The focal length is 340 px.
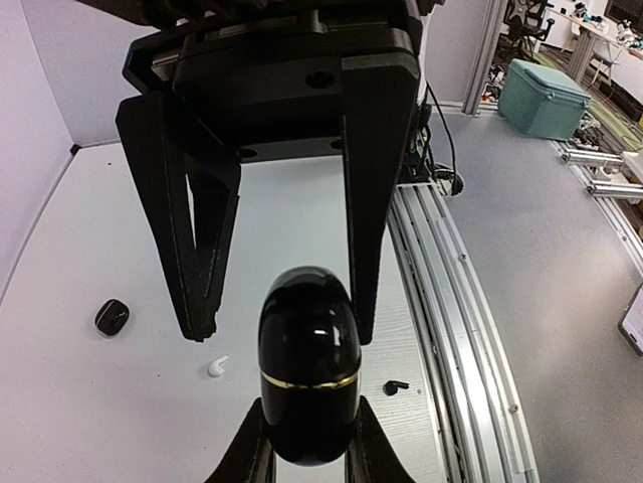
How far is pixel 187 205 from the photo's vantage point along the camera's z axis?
0.348ft

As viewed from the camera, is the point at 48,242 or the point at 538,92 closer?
the point at 48,242

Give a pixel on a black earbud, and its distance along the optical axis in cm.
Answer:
(396, 386), 38.8 cm

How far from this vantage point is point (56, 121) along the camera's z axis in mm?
652

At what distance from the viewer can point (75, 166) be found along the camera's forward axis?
67.6 cm

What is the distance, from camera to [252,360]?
0.412 m

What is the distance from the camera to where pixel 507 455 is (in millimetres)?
311

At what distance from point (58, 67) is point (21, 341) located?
0.600m

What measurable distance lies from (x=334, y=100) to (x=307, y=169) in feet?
1.792

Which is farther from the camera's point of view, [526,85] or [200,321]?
[526,85]

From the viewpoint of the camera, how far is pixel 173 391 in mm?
379

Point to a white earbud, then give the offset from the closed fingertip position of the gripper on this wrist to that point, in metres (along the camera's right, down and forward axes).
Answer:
(216,366), offset (-0.120, 0.112, 0.306)

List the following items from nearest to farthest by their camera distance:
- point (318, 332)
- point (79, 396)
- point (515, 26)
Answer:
point (318, 332) < point (79, 396) < point (515, 26)

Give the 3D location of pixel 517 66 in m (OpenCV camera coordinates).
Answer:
(0.531, -0.435, 0.699)

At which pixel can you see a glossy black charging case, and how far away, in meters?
(309, 367), 0.063 meters

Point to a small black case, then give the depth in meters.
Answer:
(112, 315), 0.422 meters

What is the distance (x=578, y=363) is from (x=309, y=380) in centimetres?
54.0

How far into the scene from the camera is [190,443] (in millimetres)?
339

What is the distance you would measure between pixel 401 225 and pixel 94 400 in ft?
1.765

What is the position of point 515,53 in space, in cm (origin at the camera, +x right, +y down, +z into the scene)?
(259.8, -231.7, 340.4)

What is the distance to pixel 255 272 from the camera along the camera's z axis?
0.499 metres
